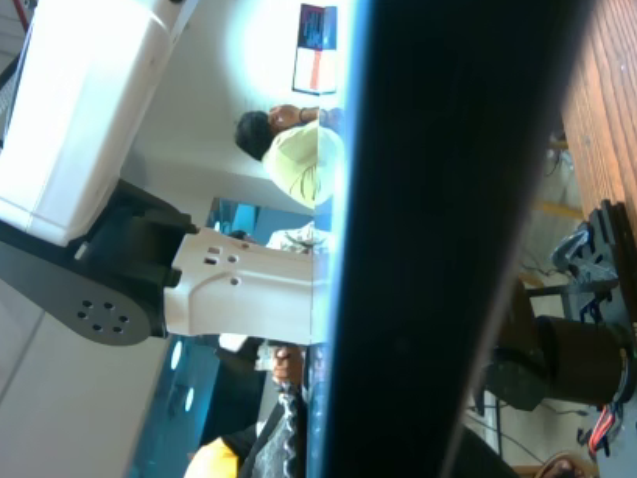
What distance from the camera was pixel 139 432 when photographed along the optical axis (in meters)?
3.566

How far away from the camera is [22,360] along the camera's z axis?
3.626m

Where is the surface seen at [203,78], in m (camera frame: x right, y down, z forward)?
(-0.766, -1.074, 3.413)

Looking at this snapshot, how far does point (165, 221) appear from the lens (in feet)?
1.137

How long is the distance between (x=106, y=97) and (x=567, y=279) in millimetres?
416

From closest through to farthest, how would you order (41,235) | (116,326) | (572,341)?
(41,235), (116,326), (572,341)

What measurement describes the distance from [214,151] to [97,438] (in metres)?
2.169

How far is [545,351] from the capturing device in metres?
0.350

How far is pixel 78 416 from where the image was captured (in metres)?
3.542

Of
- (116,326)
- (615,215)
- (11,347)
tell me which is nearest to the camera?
(116,326)

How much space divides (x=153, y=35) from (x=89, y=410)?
3.875 meters

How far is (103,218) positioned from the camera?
1.070ft

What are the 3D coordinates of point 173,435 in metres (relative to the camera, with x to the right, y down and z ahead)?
(-1.024, 1.395, 3.624)

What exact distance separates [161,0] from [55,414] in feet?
13.013

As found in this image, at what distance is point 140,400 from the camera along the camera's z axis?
3.607m

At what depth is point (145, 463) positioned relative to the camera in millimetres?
3578

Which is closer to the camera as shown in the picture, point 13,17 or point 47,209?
point 47,209

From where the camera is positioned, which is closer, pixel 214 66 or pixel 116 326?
pixel 116 326

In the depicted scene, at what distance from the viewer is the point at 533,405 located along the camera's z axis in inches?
13.38

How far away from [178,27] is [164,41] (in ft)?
0.034

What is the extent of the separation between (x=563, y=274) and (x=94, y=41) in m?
0.433

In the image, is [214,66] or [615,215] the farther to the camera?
[214,66]

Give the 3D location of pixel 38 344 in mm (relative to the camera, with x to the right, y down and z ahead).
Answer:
(-1988, 753, 3658)
